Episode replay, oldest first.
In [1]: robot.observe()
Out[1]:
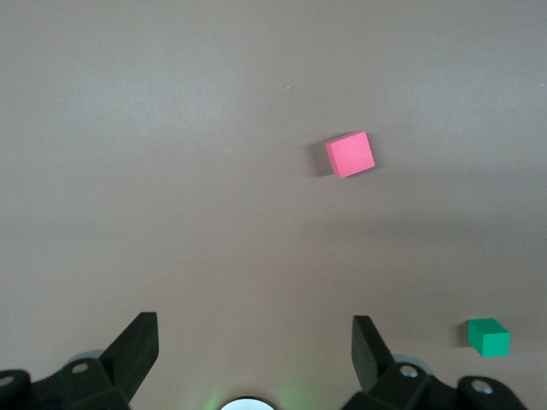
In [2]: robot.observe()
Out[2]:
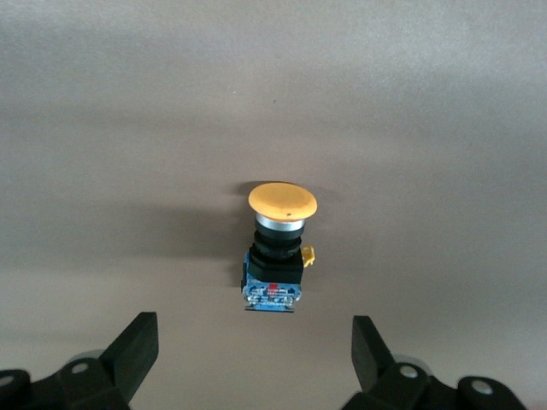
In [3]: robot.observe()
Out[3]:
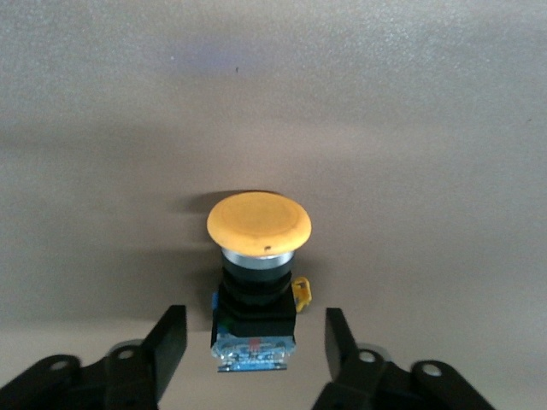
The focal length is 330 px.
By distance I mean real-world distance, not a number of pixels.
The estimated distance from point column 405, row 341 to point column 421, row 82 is 14.6 cm.
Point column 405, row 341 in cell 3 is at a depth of 19.5 cm.
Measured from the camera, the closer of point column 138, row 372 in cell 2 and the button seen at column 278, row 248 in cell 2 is point column 138, row 372 in cell 2.
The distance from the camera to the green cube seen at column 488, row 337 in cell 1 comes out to 61.8 cm.
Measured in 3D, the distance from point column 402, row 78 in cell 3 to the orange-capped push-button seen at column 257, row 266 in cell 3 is 8.9 cm.
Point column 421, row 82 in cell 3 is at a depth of 12.5 cm.
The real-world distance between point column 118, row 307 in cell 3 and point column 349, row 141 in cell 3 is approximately 13.4 cm.
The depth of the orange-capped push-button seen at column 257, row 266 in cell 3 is 12.2 cm.
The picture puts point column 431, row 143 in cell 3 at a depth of 13.7 cm.
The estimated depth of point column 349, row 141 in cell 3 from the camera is 13.3 cm.
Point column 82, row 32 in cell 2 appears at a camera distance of 16.3 cm.
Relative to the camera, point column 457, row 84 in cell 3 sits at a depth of 12.7 cm.
